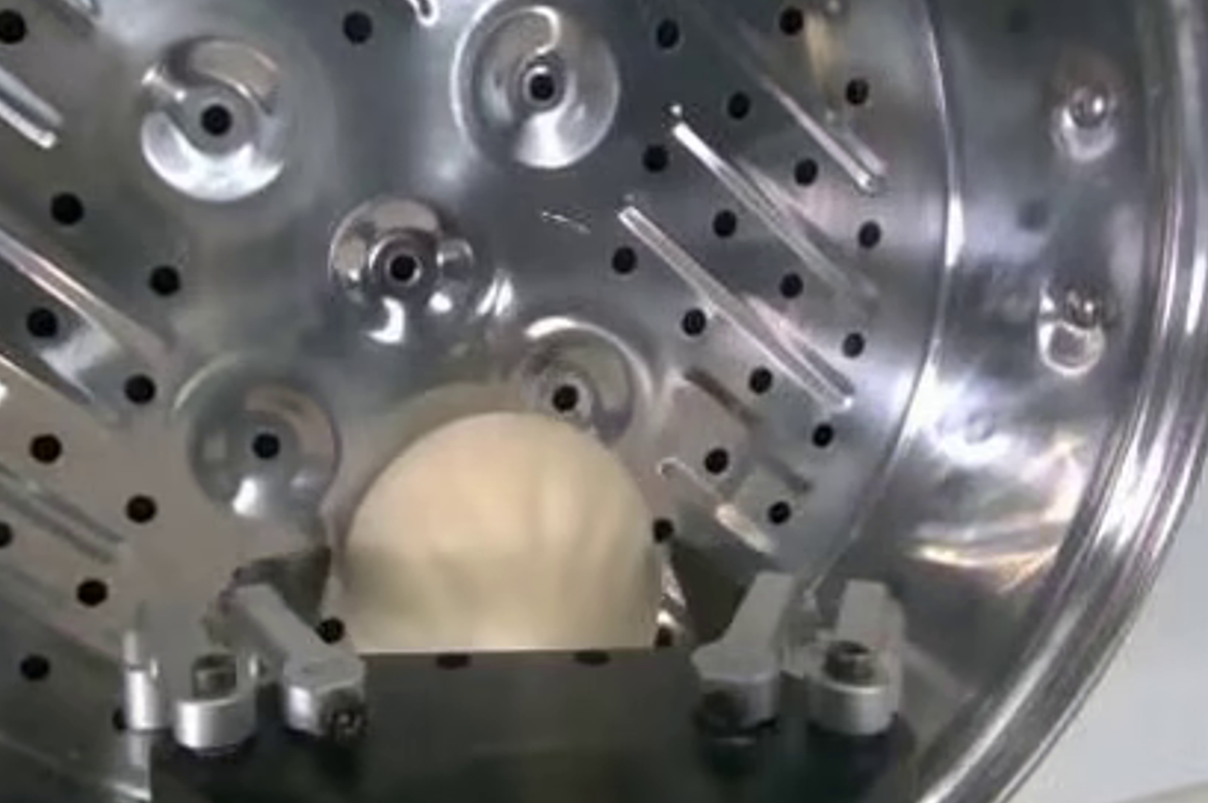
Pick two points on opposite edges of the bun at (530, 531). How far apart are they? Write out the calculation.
Real size: about 7.3 cm
Endpoints: (349, 531), (651, 531)
Size in pixels = 651 - 349 = 302 px
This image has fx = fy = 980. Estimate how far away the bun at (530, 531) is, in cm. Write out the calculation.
Distance from the camera = focal length * real size / size in pixels = 980 * 7.3 / 302 = 23.7 cm
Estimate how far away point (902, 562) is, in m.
0.24
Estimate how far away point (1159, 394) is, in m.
0.19
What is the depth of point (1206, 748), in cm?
52.5
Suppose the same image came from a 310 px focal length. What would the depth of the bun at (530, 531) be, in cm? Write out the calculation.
Distance from the camera = focal length * real size / size in pixels = 310 * 7.3 / 302 = 7.5 cm
